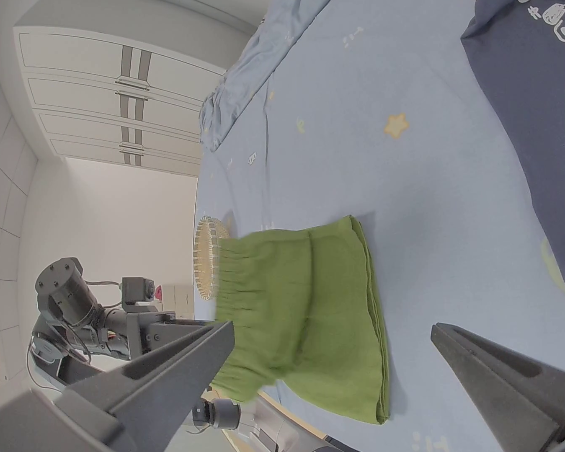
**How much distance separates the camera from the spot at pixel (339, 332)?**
Along the camera's viewing axis, the spot at pixel (339, 332) is 26.2 cm out.

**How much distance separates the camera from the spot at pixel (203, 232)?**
Along the camera's viewing axis, the spot at pixel (203, 232) is 81.2 cm out.

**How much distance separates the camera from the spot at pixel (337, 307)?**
Along the camera's viewing axis, the spot at pixel (337, 307) is 27.1 cm out.

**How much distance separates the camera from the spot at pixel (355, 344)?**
Along the camera's viewing axis, the spot at pixel (355, 344) is 24.1 cm out.

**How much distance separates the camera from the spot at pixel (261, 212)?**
Along the camera's viewing axis, the spot at pixel (261, 212) is 52.0 cm out.

